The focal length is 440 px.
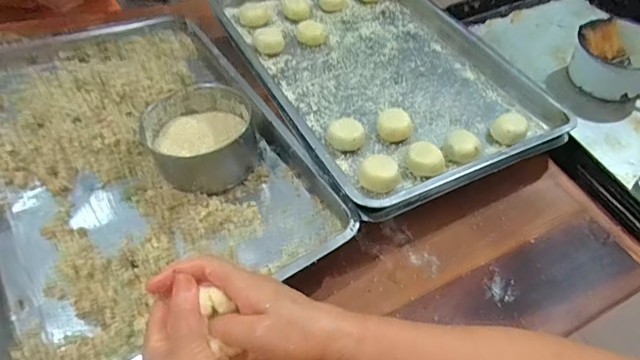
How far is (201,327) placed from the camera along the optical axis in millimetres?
337

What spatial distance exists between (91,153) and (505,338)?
23.00 inches

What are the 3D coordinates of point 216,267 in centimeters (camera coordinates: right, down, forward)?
(-7.9, 6.8, 35.3)

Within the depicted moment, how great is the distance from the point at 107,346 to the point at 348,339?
0.28 m

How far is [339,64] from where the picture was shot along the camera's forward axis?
2.525 ft

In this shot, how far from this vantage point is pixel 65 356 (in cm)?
47.2

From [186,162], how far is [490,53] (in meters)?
0.53

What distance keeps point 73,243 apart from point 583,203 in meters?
0.69

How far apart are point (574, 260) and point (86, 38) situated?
2.734 feet

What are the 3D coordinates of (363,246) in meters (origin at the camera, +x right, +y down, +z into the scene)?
(0.058, 0.087, 0.569)

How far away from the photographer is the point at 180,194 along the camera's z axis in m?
0.60

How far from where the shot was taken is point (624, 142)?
68.9 centimetres

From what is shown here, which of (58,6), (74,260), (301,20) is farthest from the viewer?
(301,20)

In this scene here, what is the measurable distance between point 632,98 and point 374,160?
546mm

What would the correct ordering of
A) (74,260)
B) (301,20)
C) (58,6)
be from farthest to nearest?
1. (301,20)
2. (58,6)
3. (74,260)

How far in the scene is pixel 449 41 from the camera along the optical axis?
2.660ft

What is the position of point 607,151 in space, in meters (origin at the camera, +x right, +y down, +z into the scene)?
(0.479, -0.048, 0.685)

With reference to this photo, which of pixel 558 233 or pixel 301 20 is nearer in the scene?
pixel 558 233

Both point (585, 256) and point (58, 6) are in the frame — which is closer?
point (585, 256)

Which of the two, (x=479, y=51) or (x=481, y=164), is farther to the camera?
(x=479, y=51)

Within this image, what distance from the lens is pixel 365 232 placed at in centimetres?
58.1

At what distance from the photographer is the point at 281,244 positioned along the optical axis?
54.8cm

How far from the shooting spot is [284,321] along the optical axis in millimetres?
322
